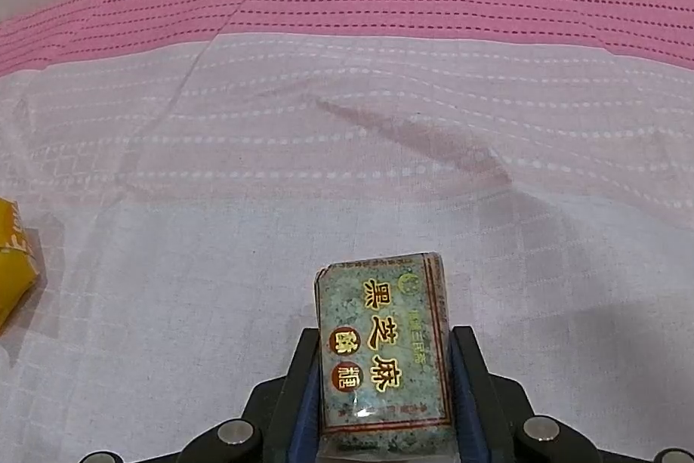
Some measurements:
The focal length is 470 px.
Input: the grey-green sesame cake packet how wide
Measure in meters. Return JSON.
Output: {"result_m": 0.028}
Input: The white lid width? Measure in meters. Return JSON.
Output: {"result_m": null}
